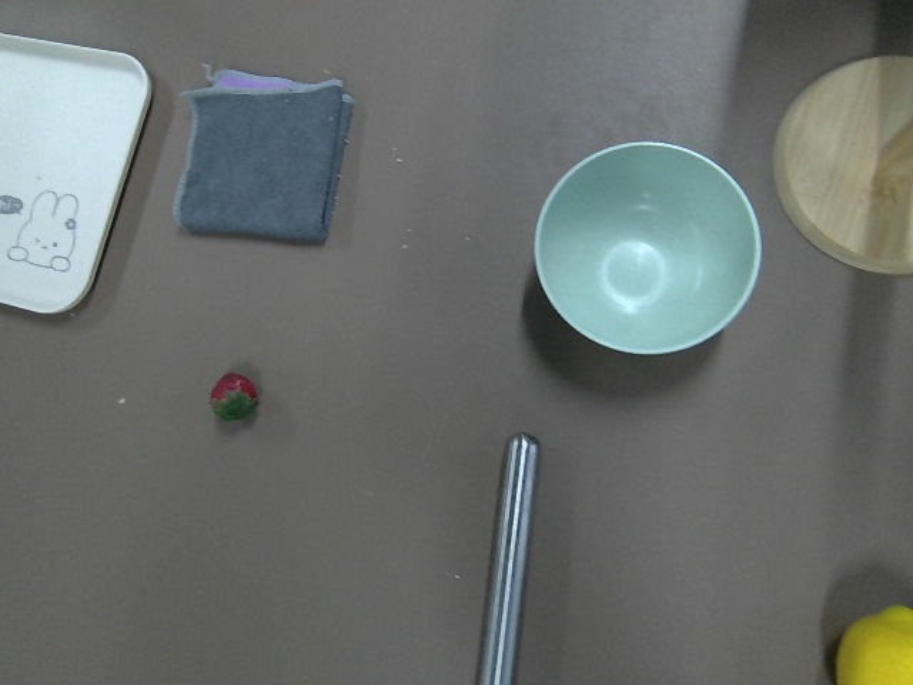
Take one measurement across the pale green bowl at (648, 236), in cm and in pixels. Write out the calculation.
Physical size ~ 13.4 cm
Opposite edges: (535, 248), (761, 248)
Size in pixels = 761 - 535 = 226 px
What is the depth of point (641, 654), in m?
0.419
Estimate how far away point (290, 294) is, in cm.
49.5
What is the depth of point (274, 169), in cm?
50.3
